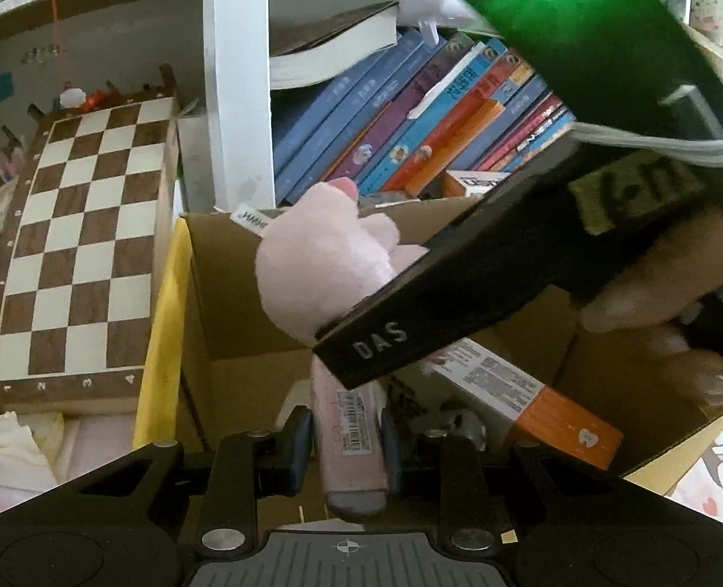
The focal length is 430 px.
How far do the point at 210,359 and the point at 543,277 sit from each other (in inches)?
10.33

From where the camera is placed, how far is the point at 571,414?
0.673ft

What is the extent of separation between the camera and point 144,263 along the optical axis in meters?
0.256

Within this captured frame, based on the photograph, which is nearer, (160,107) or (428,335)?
(428,335)

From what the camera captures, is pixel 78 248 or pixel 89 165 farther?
pixel 89 165

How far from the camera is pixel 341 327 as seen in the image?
0.121 meters

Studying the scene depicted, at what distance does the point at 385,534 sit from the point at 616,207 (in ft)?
0.252

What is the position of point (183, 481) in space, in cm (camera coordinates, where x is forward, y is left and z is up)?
(8.4, 4.1, -4.3)

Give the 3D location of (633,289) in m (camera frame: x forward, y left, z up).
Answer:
(0.092, -0.069, 0.002)

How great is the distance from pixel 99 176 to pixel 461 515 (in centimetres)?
34.1

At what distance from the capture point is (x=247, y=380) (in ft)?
0.950

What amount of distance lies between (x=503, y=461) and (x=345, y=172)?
0.375 m

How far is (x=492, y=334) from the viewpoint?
339 millimetres

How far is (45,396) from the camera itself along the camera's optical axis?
0.206 metres

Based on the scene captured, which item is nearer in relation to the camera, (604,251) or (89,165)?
(604,251)

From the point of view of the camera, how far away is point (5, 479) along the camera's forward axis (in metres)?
0.181

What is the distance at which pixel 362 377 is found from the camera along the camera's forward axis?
0.420 ft
